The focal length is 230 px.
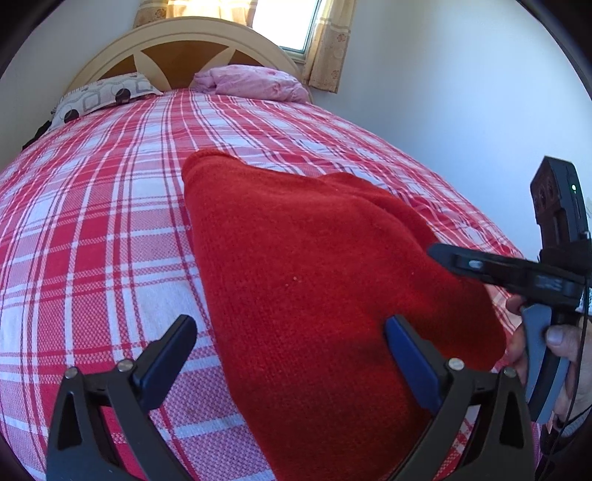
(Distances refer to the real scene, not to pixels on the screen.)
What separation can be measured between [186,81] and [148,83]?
1.349 feet

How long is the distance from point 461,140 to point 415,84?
60.4 centimetres

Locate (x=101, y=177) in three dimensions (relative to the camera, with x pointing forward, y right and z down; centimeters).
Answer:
(21.3, -25.4, -10.1)

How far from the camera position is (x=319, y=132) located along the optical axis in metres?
0.568

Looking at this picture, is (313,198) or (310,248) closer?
(310,248)

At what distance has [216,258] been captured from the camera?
0.384 feet

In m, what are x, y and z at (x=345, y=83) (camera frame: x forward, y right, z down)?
(1.478, 0.474, -1.421)

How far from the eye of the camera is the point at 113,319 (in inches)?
4.44

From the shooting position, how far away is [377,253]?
13.7cm

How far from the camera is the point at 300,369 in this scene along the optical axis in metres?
0.084

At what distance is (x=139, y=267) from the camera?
0.148 meters

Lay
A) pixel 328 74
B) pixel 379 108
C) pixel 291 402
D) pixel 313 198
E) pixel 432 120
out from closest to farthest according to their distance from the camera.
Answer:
pixel 291 402 → pixel 313 198 → pixel 432 120 → pixel 328 74 → pixel 379 108

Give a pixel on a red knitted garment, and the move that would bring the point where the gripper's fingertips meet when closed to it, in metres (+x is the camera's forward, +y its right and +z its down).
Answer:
[315,259], offset (-0.007, 0.014, -0.031)

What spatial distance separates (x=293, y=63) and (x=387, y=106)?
2.779 feet

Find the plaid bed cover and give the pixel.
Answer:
(93, 222)

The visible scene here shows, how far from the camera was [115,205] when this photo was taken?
185 millimetres

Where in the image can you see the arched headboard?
[178, 48]

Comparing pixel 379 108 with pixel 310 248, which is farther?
pixel 379 108

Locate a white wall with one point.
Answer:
(444, 111)

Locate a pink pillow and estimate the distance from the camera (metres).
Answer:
(255,81), 0.882 metres

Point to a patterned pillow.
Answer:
(104, 96)

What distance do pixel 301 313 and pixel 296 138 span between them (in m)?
0.471

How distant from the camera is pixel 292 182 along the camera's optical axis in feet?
0.641
